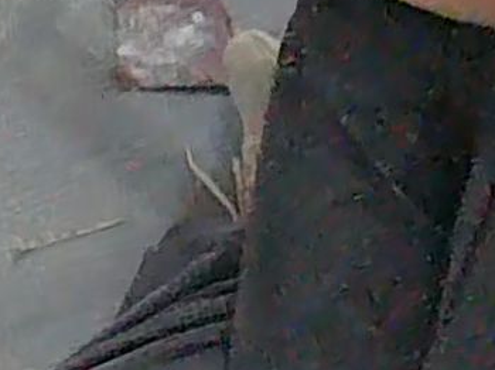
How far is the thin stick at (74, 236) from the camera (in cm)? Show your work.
Edges: (11, 256), (123, 218)
Physical span ≈ 9.4 cm
Apparent span = √((123 - 11)² + (256 - 218)²) = 118 px
Focal length ≈ 940 px
Depth = focal length × physical span / apparent span = 940 × 9.4 / 118 = 74.9 cm
